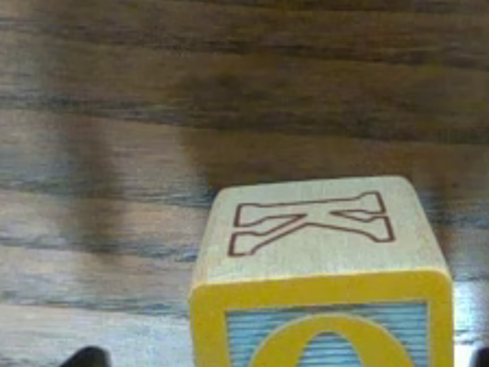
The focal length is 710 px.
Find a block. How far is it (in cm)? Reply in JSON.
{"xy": [324, 282], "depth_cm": 7.8}
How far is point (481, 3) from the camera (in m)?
0.10
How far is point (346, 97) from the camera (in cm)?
10.2
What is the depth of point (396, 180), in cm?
10.2
